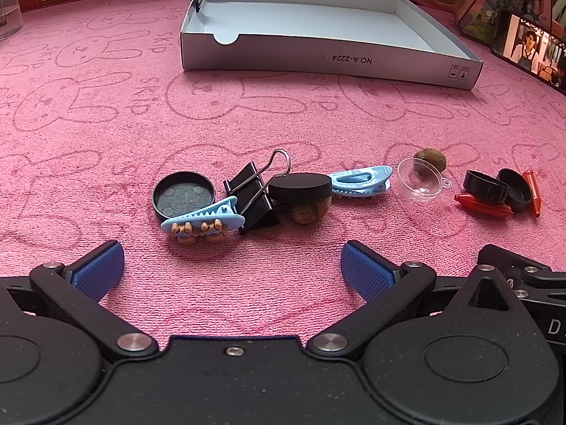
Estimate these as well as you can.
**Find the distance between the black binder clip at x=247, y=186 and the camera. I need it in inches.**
Depth: 6.7 in.

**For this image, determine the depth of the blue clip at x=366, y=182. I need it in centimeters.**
It's 17.5 cm away.

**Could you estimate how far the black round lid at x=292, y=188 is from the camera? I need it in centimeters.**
About 15.9 cm from the camera.

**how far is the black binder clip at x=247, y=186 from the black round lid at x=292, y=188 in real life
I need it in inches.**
0.9 in or so.

